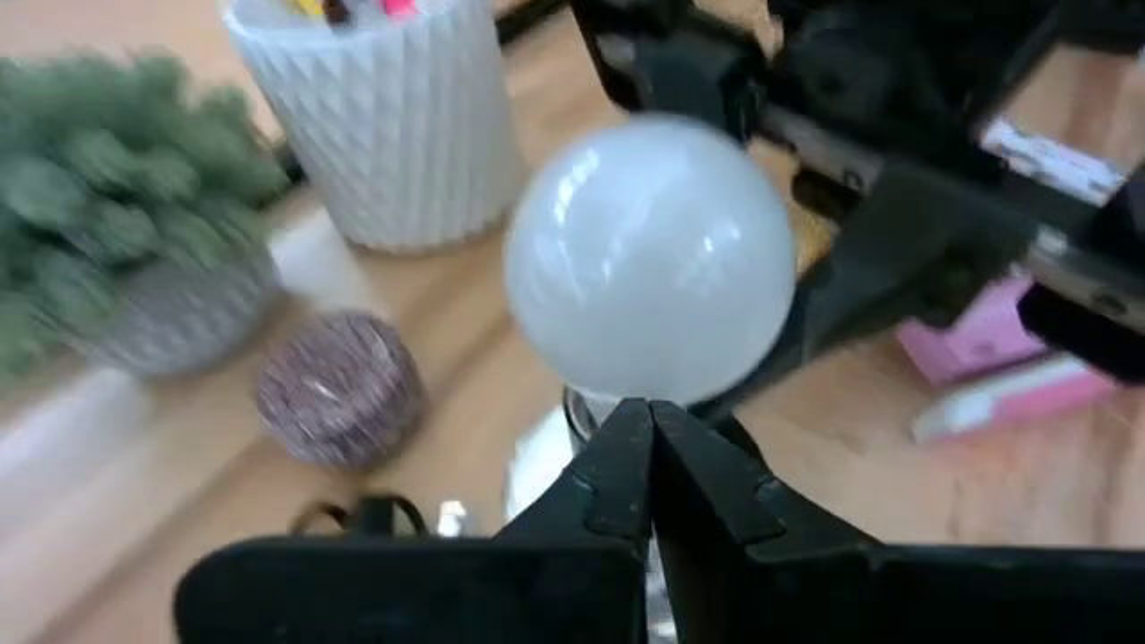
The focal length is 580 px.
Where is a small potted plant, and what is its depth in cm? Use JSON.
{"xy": [140, 170], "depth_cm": 20.9}
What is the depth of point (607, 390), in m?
0.129
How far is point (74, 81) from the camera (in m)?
0.208
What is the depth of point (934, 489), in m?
0.218
